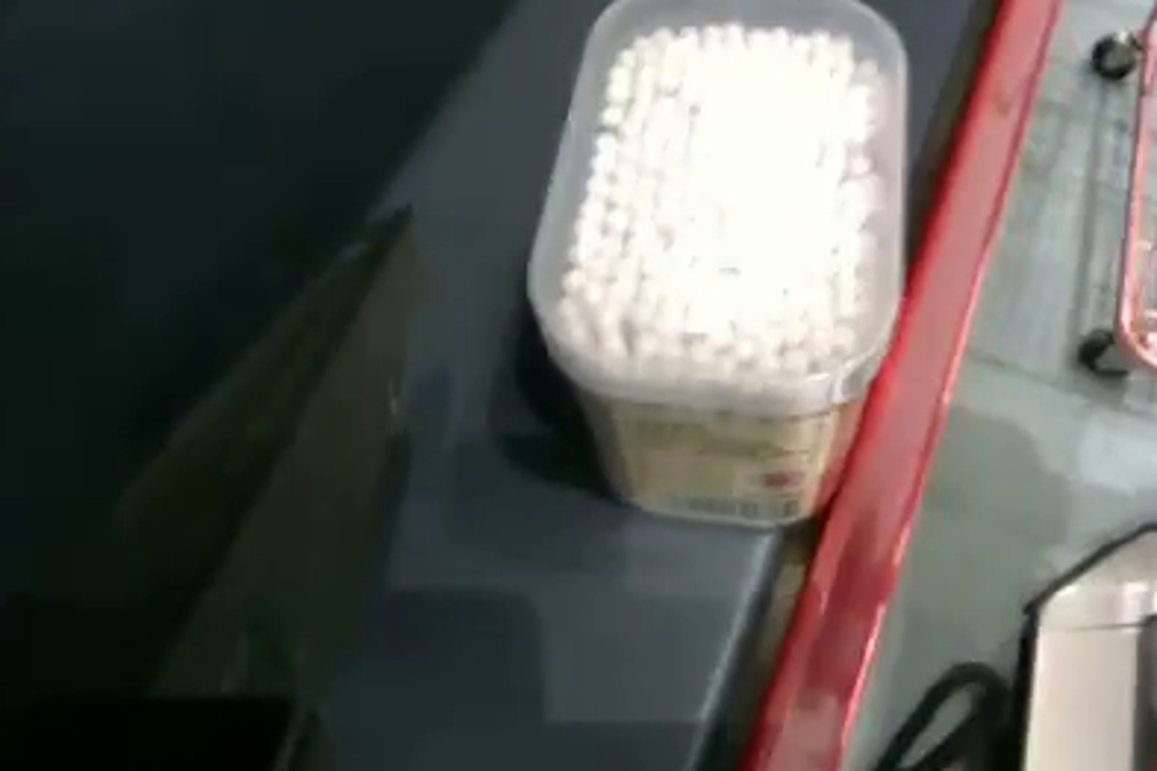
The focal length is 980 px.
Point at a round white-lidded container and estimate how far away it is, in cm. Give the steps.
Position in the image: (719, 248)
Edges: (540, 230), (903, 270)
Apparent span = sqrt((903 - 540)^2 + (270 - 230)^2) = 365 px
True span ≈ 6.3 cm
Depth = focal length * true span / apparent span = 980 * 6.3 / 365 = 16.9 cm
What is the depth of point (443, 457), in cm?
23.0
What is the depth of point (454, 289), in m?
0.254
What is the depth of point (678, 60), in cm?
18.5
